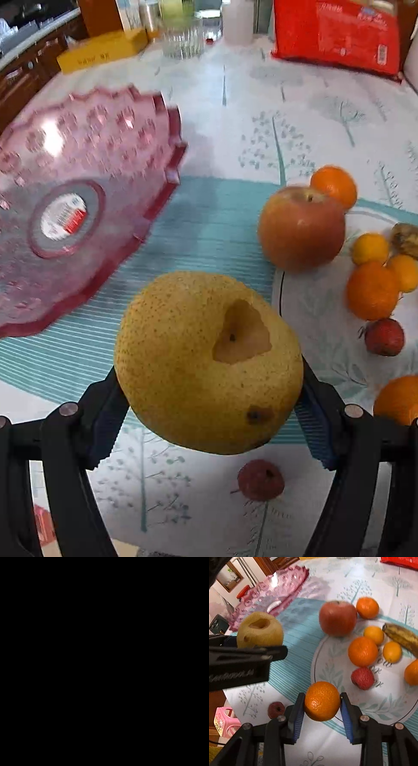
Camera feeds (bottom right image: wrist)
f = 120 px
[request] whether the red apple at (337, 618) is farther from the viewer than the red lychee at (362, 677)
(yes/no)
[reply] yes
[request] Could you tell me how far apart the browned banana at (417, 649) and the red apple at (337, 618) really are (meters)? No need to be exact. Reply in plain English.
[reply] Straight-line distance, the browned banana at (417, 649) to the red apple at (337, 618): 0.13 m.
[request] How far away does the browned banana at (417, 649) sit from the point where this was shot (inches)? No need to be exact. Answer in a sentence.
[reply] From the viewpoint of this photo, the browned banana at (417, 649) is 5 in away.
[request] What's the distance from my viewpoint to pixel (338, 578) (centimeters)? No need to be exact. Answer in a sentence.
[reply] The z-distance from the camera to pixel (338, 578) is 29 cm.
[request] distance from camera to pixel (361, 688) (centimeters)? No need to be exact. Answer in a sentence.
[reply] The camera is separated from pixel (361, 688) by 15 cm.
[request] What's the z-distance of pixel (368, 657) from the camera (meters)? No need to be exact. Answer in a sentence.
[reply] Pixel (368, 657) appears at a camera distance of 0.15 m.
